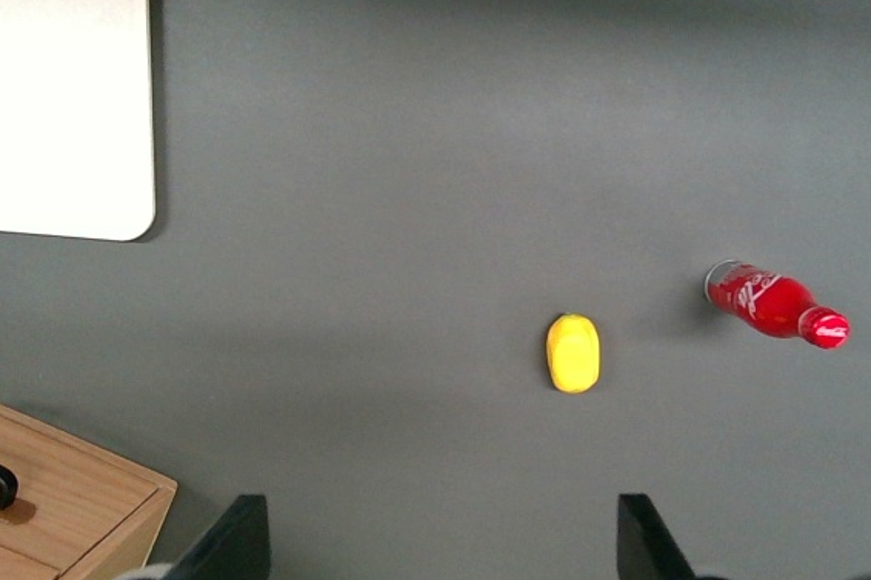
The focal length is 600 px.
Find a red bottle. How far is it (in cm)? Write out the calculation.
Location: (771, 302)
Edges: (768, 335), (787, 278)
Apparent span = sqrt((787 - 768)^2 + (335 - 278)^2) = 60 px
Actual span: about 5.0 cm
Distance from the camera = focal length * actual span / apparent span = 600 * 5.0 / 60 = 50.0 cm
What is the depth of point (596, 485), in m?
0.640
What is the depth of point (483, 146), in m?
0.566
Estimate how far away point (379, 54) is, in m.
0.549
